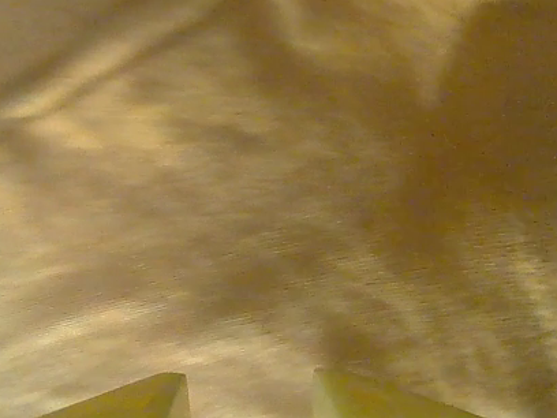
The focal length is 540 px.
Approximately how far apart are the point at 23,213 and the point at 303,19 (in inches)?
2.84

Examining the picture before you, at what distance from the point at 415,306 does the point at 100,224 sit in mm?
61

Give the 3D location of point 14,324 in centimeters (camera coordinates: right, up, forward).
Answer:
(-6.4, -2.8, 12.6)

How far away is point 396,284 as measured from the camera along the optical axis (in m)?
0.09

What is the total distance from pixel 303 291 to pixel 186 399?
0.03 m

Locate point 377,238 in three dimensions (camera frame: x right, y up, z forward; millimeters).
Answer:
(16, -5, 88)

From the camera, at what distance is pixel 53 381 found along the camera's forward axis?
0.427 ft

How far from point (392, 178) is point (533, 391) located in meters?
0.04

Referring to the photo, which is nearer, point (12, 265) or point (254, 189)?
point (254, 189)

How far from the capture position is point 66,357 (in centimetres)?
12.5

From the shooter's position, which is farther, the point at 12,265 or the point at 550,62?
the point at 12,265

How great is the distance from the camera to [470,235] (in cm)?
8.3

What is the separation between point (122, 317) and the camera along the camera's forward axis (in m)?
0.11

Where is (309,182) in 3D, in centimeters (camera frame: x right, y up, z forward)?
(0.5, 0.4, 8.8)

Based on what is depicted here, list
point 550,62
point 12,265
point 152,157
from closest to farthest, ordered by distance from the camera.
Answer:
1. point 550,62
2. point 152,157
3. point 12,265

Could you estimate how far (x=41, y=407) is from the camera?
0.14 metres

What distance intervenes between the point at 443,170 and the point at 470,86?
1.2 cm

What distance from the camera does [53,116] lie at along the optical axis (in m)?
0.10

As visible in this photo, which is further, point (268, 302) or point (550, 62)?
point (268, 302)

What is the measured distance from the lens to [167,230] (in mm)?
100

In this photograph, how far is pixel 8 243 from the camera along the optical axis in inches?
4.58

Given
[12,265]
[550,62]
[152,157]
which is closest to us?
[550,62]
